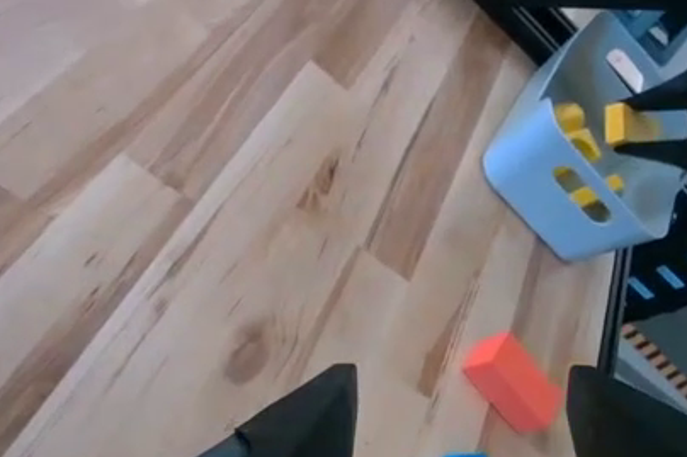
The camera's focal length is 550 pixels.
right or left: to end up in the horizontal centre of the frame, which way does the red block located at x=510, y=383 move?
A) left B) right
A
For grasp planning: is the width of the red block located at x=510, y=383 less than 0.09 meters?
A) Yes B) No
A
